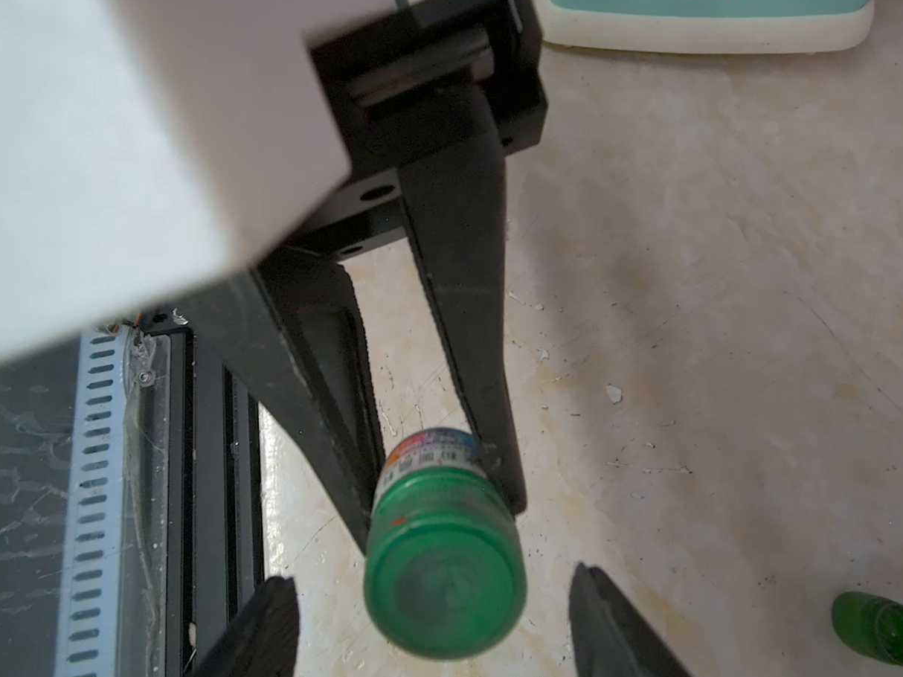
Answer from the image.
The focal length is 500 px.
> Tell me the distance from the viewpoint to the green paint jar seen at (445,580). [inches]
4
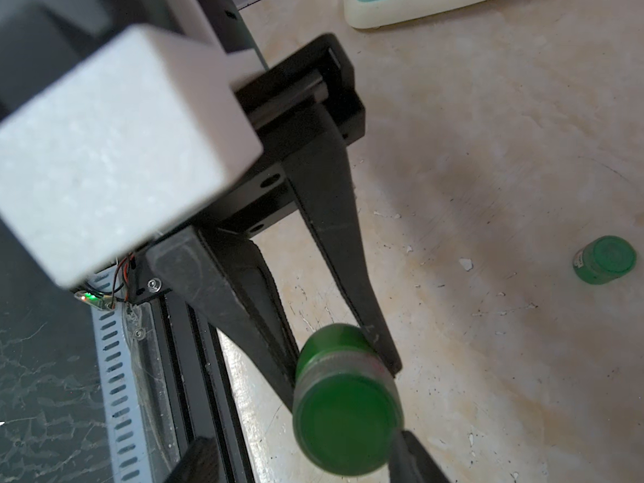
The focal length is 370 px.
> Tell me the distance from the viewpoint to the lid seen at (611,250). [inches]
12
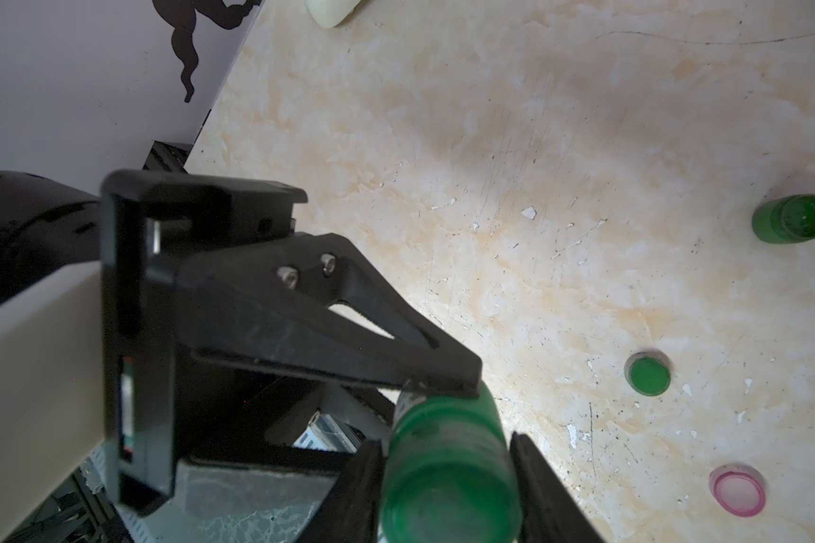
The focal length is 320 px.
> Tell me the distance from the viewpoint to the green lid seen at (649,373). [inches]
11
